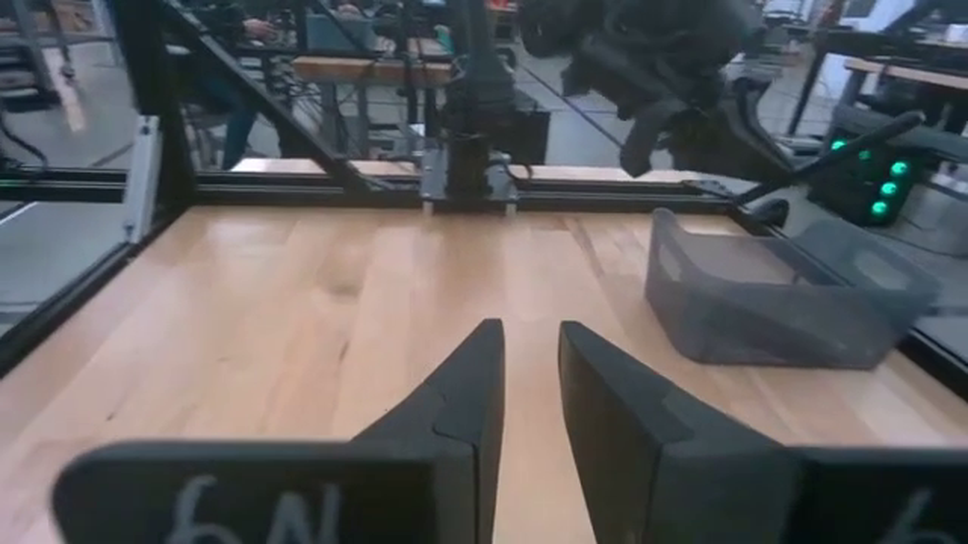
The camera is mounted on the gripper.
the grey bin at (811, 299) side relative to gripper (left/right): right
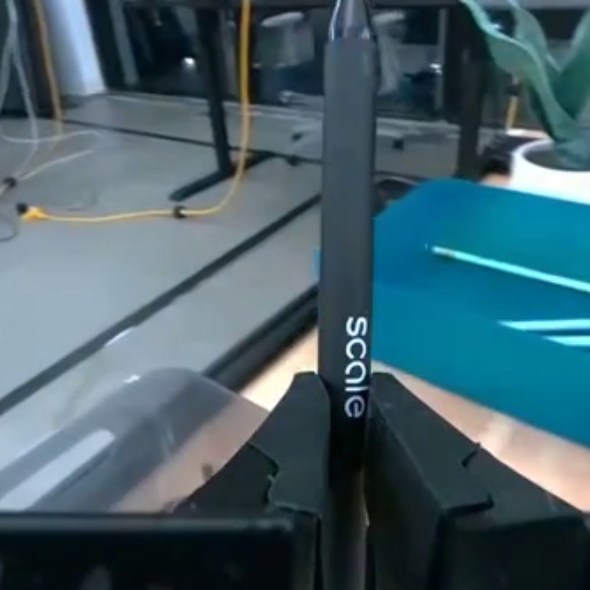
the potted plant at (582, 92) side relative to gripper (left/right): right
